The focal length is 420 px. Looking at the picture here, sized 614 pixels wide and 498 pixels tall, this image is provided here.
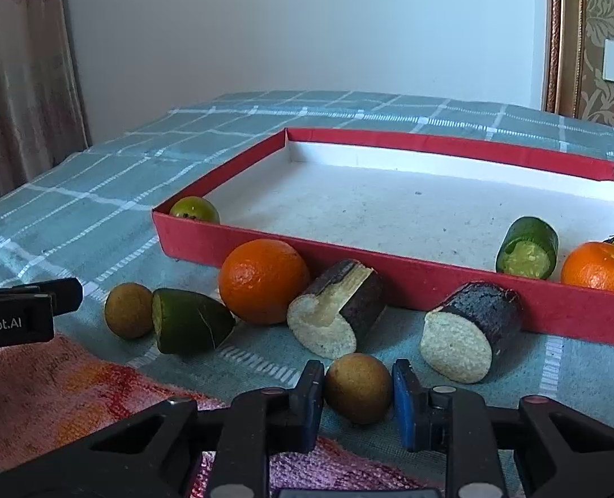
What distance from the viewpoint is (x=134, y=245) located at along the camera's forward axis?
0.988ft

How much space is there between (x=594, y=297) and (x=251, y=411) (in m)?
0.151

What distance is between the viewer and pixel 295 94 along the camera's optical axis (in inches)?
28.94

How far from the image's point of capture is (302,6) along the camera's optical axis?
32.96 inches

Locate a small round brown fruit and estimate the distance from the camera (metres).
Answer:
(359, 386), 0.125 metres

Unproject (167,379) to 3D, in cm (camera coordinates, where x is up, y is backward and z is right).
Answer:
(-5.9, -18.3, -6.6)

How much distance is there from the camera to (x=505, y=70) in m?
0.788

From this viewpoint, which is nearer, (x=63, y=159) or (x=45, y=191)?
(x=45, y=191)

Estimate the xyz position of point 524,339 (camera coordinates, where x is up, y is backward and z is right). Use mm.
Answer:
(-42, -176, 101)

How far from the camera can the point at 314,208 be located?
31.2 cm

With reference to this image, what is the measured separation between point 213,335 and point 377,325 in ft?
0.252

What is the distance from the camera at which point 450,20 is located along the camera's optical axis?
77.0 cm

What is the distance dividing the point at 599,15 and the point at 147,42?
104.9 centimetres

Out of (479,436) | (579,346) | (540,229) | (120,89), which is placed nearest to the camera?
(479,436)

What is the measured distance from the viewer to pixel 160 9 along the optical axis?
90.5cm

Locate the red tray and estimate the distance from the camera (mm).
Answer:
(548,309), 166 mm

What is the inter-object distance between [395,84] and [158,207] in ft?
2.471

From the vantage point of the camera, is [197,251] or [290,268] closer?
[290,268]

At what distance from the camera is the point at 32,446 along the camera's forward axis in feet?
0.441

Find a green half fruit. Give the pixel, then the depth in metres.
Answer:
(192, 315), 0.179 metres
